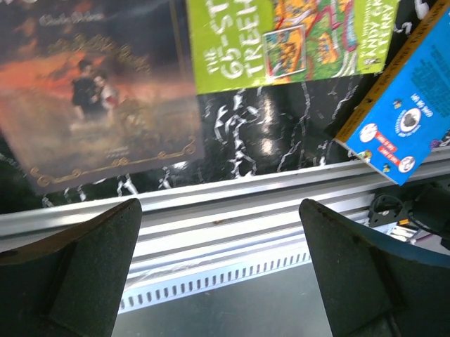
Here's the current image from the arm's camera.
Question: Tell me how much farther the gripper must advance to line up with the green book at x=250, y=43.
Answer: It's 142 mm.

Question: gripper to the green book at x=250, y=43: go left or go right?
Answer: Hmm, right.

